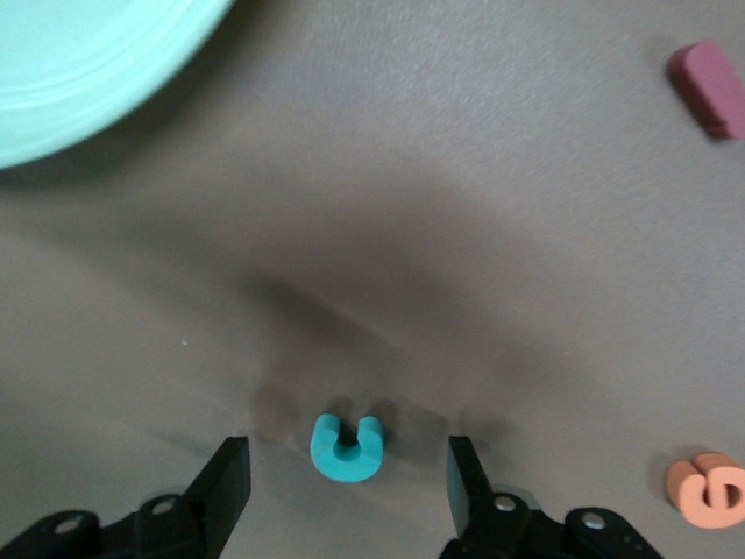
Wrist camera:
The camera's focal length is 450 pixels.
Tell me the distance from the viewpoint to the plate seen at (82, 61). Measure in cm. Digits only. 11
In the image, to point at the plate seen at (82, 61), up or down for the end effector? up
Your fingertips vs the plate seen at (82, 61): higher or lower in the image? lower
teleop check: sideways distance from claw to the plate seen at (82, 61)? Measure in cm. left 6
